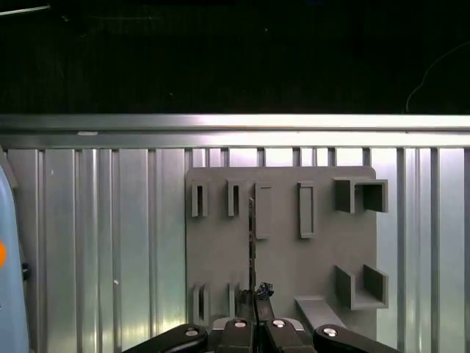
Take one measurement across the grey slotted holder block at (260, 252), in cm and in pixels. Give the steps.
Actual size: about 20.6 cm
Endpoints: (186, 252), (375, 252)
Size in pixels = 375 - 186 = 189 px
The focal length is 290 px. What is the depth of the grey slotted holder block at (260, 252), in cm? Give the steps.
Depth = focal length * actual size / size in pixels = 290 * 20.6 / 189 = 31.6 cm
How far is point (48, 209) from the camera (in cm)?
31.0
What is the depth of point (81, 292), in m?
0.314
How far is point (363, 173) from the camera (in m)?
0.319
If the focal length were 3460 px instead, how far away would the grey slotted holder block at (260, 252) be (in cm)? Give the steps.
Depth = focal length * actual size / size in pixels = 3460 * 20.6 / 189 = 377.1 cm
